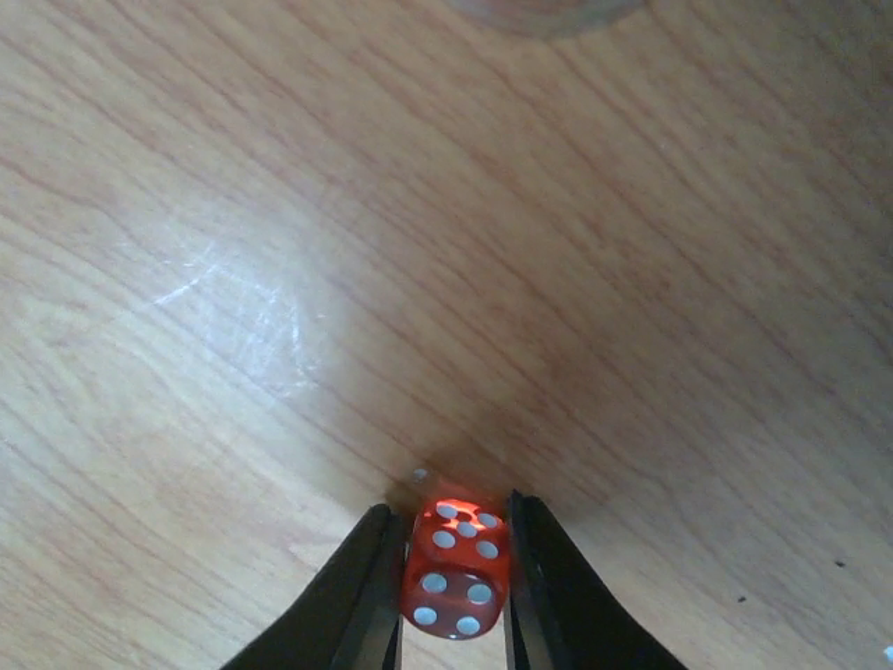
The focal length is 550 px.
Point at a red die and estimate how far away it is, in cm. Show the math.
Location: (454, 596)
Edges: (445, 637), (471, 503)
Size in pixels = √((471 − 445)² + (637 − 503)²) = 136 px
Actual size ≈ 2.0 cm
Depth = focal length × actual size ÷ size in pixels = 550 × 2.0 ÷ 136 = 8.1 cm
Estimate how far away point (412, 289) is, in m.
0.083
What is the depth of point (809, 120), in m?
0.072
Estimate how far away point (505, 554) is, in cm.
8.4
